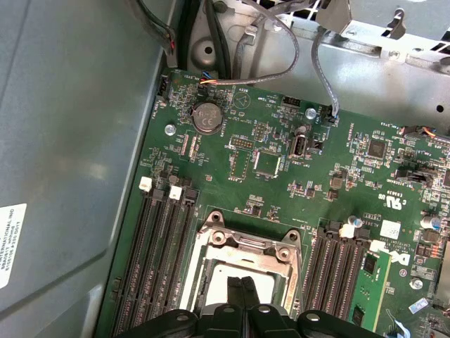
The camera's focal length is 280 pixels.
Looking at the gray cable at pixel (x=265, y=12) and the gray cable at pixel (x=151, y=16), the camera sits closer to the gray cable at pixel (x=151, y=16).
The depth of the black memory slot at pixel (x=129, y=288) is 19.0 centimetres.
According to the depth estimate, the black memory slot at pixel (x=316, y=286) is 19.0 centimetres from the camera.
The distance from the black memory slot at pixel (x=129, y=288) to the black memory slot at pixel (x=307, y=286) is 12.3 centimetres.
